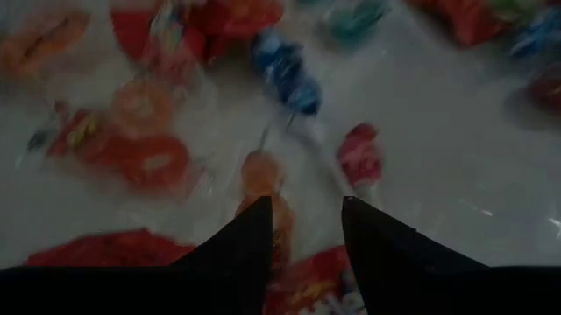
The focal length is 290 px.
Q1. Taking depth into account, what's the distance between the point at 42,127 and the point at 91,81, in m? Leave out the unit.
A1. 0.031

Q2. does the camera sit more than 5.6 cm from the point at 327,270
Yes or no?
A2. Yes.

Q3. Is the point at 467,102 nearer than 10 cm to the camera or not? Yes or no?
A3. No.

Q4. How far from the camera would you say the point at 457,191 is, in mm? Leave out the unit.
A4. 145

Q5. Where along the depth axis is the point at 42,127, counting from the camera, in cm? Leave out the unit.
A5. 12.6

